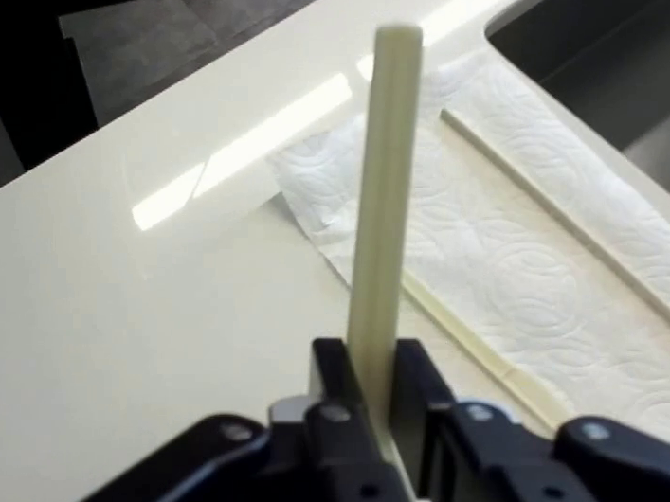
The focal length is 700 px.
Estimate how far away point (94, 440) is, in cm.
34.9
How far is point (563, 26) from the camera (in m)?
0.56
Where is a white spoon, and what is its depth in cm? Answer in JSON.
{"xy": [386, 208], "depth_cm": 15.0}
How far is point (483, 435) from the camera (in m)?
0.12
